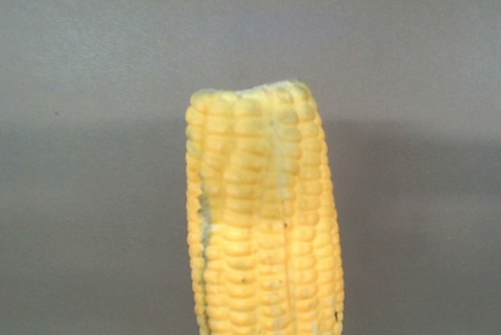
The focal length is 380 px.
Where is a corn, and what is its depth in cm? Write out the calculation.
Pixel: (261, 210)
Edges: (191, 272), (340, 258)
Size in pixels = √((340 - 191)² + (272 - 258)²) = 150 px
Actual size ≈ 4.5 cm
Depth = focal length · actual size / size in pixels = 380 · 4.5 / 150 = 11.4 cm
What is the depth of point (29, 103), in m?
0.199
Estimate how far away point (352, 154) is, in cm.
20.7
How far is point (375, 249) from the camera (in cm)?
22.2
